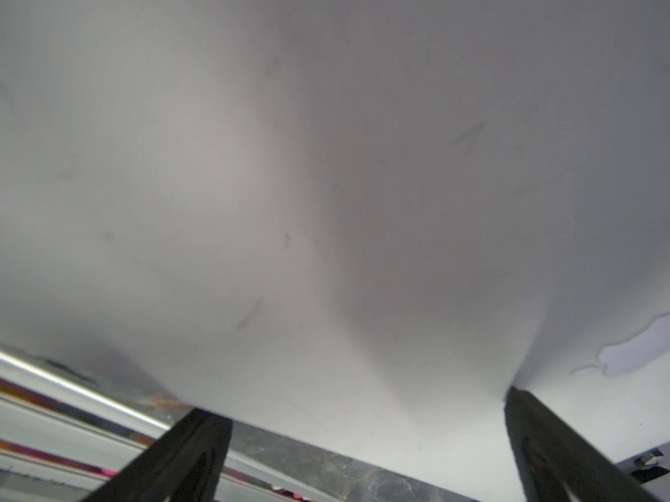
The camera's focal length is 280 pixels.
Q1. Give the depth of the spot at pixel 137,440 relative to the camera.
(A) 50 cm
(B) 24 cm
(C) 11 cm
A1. C

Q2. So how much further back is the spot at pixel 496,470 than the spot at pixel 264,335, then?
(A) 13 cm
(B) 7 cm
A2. B

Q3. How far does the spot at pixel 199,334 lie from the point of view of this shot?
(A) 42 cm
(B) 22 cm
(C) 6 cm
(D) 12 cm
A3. C

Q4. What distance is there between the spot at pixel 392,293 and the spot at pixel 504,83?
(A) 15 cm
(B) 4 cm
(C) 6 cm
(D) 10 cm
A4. B

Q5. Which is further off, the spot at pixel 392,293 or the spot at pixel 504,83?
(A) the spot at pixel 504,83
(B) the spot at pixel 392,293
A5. B

